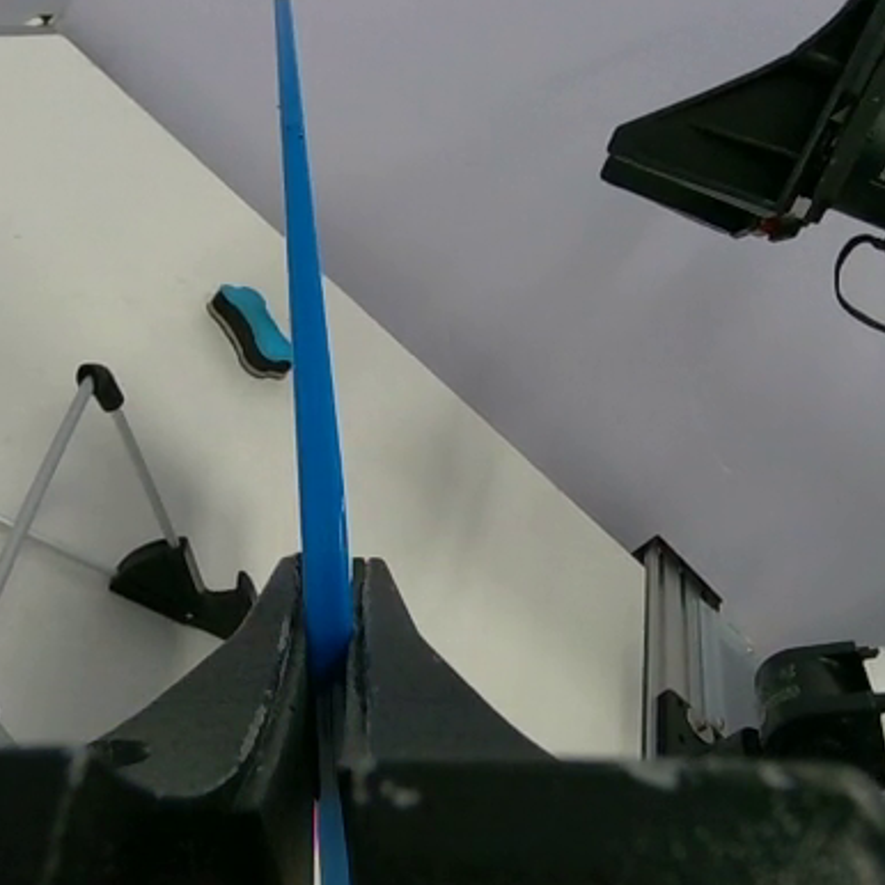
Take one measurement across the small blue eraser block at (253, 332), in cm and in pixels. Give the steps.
True size ≈ 7.5 cm
Edges: (225, 287), (281, 377)
Size in the image = √((281 - 225)² + (377 - 287)²) = 106 px
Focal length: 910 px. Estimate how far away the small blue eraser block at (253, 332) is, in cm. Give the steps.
Distance from the camera = focal length · true size / size in the image = 910 · 7.5 / 106 = 64.4 cm
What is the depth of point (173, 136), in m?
0.779
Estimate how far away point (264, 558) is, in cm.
50.4
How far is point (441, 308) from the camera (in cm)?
83.6
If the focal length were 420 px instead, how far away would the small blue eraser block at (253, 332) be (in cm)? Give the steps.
Distance from the camera = focal length · true size / size in the image = 420 · 7.5 / 106 = 29.7 cm
